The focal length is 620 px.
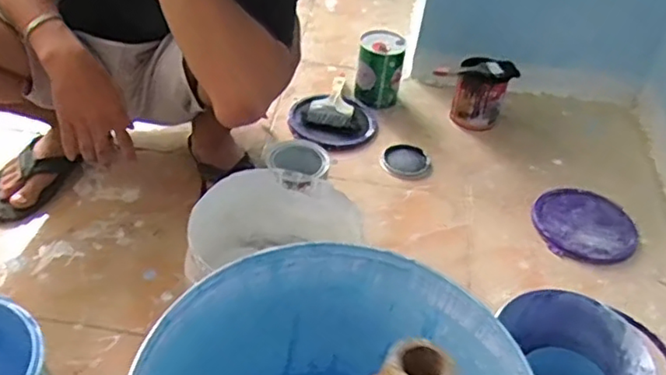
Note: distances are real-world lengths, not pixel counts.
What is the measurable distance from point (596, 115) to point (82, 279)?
1136mm

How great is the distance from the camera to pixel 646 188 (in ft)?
4.118

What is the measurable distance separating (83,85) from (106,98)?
3.4cm

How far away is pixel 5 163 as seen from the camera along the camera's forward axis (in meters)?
1.105

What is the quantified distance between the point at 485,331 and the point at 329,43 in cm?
119.7

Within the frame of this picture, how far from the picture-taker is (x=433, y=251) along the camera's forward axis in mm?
1070

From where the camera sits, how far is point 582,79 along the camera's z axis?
1.458m

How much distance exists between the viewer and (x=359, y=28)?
160.7 centimetres

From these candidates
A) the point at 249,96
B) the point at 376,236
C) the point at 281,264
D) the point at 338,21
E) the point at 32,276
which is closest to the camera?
the point at 281,264

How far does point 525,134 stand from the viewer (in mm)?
1335

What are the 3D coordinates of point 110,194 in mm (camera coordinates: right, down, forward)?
(-391, 13, 1081)

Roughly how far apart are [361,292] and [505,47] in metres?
1.110

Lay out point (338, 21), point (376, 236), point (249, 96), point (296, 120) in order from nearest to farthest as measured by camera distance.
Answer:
point (249, 96) < point (376, 236) < point (296, 120) < point (338, 21)

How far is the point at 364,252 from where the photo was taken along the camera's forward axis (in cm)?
55.9

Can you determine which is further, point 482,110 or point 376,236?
point 482,110

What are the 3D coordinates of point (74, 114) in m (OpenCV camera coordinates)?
(-0.356, -0.100, 0.849)

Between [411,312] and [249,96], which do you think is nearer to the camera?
[411,312]

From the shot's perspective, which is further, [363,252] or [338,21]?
[338,21]

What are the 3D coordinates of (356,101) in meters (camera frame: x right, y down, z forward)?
(0.052, -0.189, 1.353)

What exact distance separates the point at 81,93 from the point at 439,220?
2.188 ft

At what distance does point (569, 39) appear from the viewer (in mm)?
1366

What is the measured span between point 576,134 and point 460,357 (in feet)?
3.165

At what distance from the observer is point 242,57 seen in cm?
65.3
